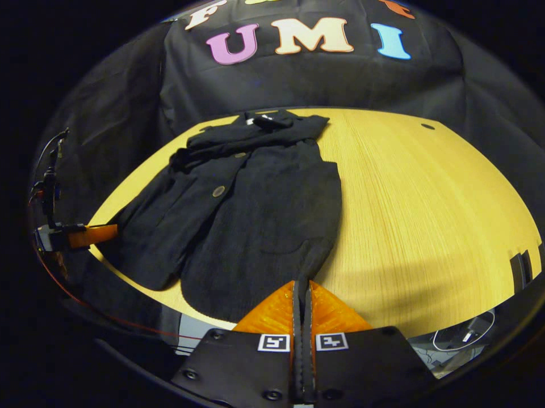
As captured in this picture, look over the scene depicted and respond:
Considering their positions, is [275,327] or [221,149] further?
[221,149]

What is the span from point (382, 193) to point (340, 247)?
118 millimetres

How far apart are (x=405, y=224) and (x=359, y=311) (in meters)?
0.128

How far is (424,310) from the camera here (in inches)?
3.79

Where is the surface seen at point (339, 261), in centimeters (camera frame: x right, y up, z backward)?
(6.4, -6.2, -16.2)

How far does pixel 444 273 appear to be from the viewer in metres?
0.116

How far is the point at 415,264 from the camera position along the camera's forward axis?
0.447 feet

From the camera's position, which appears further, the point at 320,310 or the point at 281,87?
the point at 281,87

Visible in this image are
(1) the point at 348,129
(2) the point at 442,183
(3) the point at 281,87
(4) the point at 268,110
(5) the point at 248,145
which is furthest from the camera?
(4) the point at 268,110

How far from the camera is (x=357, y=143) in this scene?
0.355 m

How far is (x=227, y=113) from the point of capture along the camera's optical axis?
0.921m

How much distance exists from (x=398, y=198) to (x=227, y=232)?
226 mm

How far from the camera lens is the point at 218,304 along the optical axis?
0.143m

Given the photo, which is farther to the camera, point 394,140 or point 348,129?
point 348,129

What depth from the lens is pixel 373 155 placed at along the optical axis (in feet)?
1.011

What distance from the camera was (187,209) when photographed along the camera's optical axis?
25.2 centimetres

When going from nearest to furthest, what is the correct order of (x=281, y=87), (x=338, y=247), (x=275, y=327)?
(x=275, y=327), (x=338, y=247), (x=281, y=87)

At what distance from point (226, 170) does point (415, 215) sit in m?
0.296

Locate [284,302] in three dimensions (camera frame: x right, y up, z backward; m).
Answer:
(0.006, -0.071, -0.104)

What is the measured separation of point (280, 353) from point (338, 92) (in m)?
1.008

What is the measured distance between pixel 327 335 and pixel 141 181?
0.534 meters

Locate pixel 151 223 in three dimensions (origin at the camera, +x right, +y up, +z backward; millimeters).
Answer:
(-190, -28, -243)

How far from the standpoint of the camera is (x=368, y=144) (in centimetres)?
34.9
